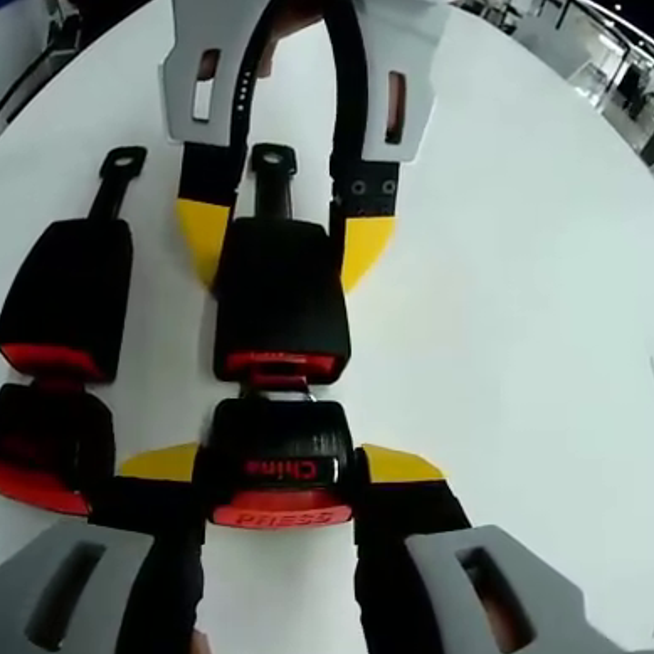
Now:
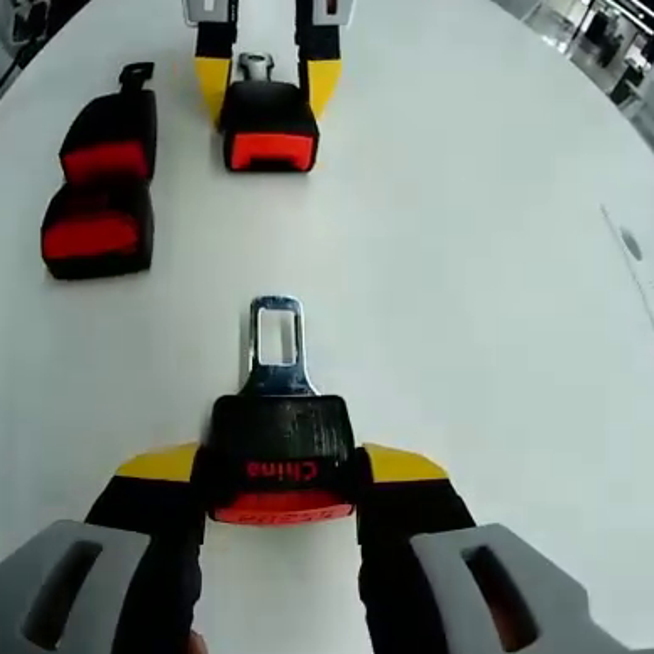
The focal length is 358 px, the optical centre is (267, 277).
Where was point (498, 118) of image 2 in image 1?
[557, 242]
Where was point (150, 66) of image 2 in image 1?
[141, 154]
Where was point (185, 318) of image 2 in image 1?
hidden
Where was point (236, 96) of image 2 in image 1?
[239, 253]
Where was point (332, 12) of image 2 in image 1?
[393, 139]
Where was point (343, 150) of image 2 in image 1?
[376, 327]
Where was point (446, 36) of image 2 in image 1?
[501, 114]
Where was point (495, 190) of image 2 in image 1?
[545, 366]
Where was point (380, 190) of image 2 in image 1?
[413, 395]
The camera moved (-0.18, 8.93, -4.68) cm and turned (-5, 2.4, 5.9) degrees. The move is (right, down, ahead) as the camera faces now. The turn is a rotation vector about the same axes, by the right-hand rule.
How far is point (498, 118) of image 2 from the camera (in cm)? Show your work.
Same point in image 1: (557, 242)
Lens distortion: too large to triangulate
Estimated depth ≈ 29.1 cm
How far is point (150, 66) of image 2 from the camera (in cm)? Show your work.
Same point in image 1: (141, 154)
Lens distortion: too large to triangulate
Estimated depth ≈ 25.3 cm
